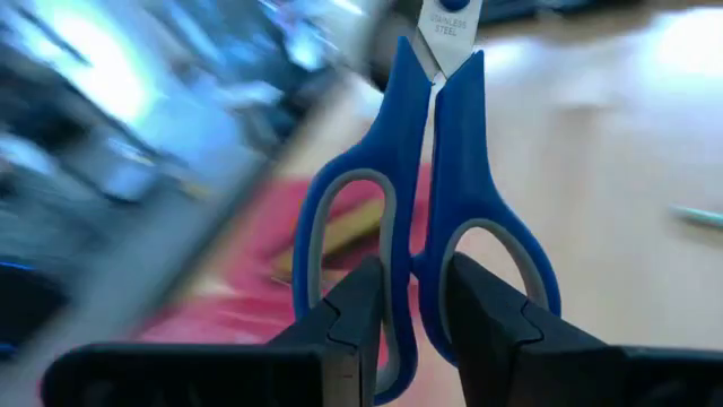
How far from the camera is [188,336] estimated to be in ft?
1.106

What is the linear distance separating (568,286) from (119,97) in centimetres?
299.8

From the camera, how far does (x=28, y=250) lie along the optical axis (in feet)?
7.505

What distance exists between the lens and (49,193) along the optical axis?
2.338 m

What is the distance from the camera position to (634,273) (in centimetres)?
23.1

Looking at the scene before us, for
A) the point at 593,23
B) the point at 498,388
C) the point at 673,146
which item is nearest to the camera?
the point at 498,388

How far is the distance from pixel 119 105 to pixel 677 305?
3.044 m

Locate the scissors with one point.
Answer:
[424, 215]

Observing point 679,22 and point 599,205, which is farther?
point 679,22

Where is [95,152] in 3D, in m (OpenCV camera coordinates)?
(-1.805, -0.369, 2.429)

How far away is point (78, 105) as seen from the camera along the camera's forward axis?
235.7 centimetres

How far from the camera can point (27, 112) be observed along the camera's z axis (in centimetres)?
224.5

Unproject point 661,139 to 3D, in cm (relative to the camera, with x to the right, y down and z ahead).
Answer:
(23.2, -5.3, 28.3)

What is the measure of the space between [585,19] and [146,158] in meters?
2.845

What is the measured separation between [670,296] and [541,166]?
135 mm

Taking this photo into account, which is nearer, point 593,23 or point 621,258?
point 621,258

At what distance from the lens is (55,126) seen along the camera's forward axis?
7.612 ft

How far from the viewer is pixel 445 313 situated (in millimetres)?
95
